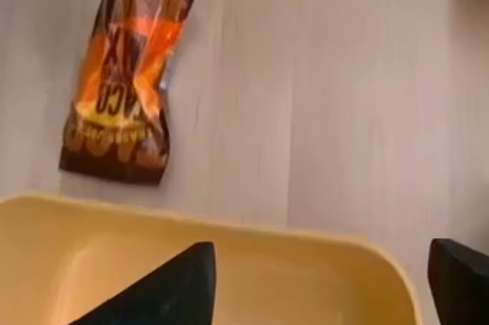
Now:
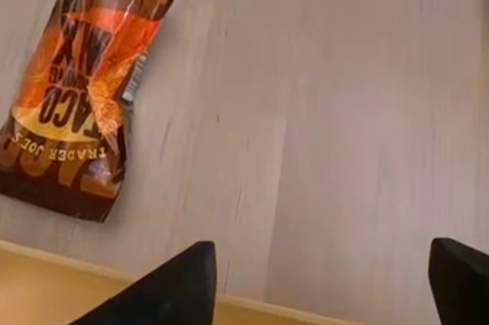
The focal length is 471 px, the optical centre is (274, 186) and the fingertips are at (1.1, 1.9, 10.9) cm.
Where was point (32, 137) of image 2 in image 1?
[93, 126]
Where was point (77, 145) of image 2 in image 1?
[129, 128]
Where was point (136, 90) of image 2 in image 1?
[169, 79]
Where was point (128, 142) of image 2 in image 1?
[168, 121]
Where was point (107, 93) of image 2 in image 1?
[148, 84]
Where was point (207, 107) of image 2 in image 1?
[227, 86]
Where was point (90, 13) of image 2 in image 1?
[128, 22]
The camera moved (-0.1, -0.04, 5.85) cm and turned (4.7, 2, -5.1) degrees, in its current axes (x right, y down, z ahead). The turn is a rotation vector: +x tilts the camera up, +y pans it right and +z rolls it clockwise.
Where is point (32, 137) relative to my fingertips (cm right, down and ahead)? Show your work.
Match in image 1: (93, 126)
Lens distortion: small
With the camera's turn undone = (93, 126) rotated by (-4.7, -2, 5.1) degrees = (80, 148)
Disparity in x = 80 - 32 = 48 px
Pixels from centre = 80 - 274 = -194 px
Depth = (focal length * move right - pixels from centre * move ahead) / disparity = (471 * (-0.1) - (-194) * 5.85) / 48 = (-47.1 - (-1134.9)) / 48 = 1087.8 / 48 = 22.7 cm
Right of the camera ~ -11.8 cm
Down from the camera ~ -2.4 cm
Offset = (right, down, depth) - fingertips = (-11.8, -2.4, 22.7) - (1.1, 1.9, 10.9) = (-12.9, -4.3, 11.8) cm
Would closing now pinch that exact spot? no
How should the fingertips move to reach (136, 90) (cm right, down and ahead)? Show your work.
Match in image 1: (169, 79)
Lens distortion: small
With the camera's turn undone = (169, 79) rotated by (-4.7, -2, 5.1) degrees = (162, 109)
Disparity in x = 162 - 136 = 26 px
Pixels from centre = 162 - 274 = -112 px
Depth = (focal length * move right - pixels from centre * move ahead) / disparity = (471 * (-0.1) - (-112) * 5.85) / 26 = (-47.1 - (-655.2)) / 26 = 608.1 / 26 = 23.4 cm
Right of the camera = (x - centre x) * depth / focal length = (136 - 274) * 23.4 / 471 = -6.9 cm
Down from the camera = (y - centre y) * depth / focal length = (90 - 186) * 23.4 / 471 = -4.8 cm
Offset = (right, down, depth) - fingertips = (-6.9, -4.8, 23.4) - (1.1, 1.9, 10.9) = (-8.0, -6.7, 12.5) cm
Would closing now pinch that exact spot? no
